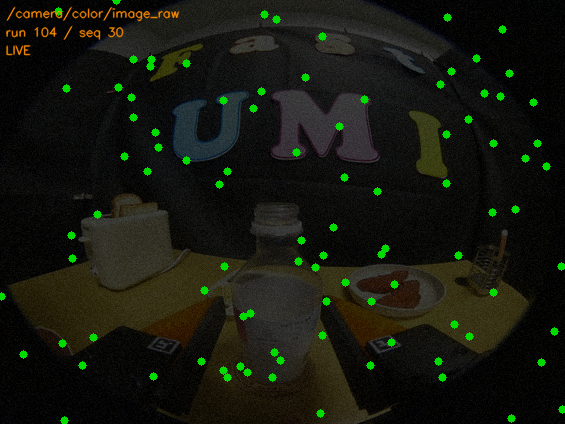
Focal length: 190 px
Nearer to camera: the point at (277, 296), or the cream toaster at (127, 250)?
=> The point at (277, 296)
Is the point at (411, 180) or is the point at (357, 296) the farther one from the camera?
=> The point at (411, 180)
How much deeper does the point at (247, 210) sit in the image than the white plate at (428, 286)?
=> 33.5 centimetres
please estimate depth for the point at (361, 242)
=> 55.8 centimetres
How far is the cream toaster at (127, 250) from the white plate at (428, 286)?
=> 61.5 centimetres
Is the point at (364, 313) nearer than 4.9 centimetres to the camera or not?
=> No
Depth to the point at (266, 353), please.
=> 10.1 centimetres
